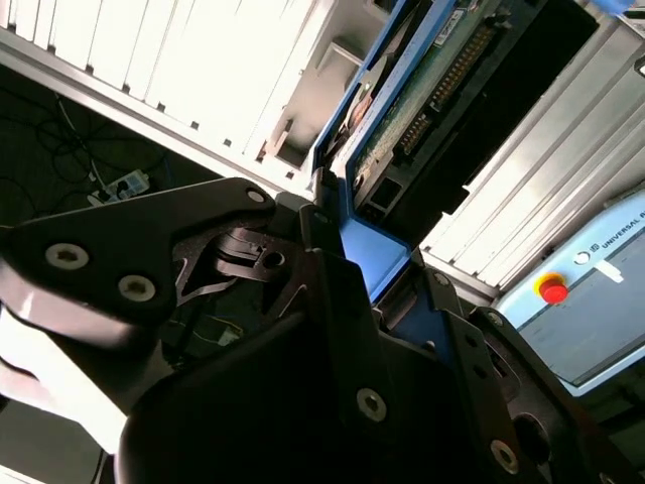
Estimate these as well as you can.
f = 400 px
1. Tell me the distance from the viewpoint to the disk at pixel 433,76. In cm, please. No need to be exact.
12
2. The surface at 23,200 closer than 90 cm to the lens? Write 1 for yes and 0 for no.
0
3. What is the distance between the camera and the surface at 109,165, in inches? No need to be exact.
53
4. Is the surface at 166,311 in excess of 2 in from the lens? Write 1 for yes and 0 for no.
1
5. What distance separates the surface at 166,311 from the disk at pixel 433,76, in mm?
103
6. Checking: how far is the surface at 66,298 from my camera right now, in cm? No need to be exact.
6
